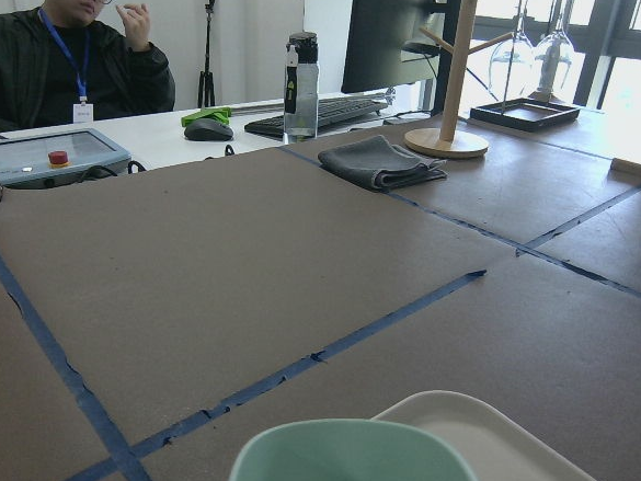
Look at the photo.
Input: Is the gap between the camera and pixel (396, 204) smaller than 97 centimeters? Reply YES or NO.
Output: YES.
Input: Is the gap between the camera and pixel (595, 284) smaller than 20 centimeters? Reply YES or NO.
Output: NO.
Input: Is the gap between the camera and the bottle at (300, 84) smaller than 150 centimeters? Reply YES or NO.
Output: YES.
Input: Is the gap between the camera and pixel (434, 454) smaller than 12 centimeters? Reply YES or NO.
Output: NO.
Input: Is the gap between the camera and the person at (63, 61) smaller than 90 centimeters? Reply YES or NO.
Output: NO.
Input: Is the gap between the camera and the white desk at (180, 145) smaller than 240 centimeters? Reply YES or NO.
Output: YES.
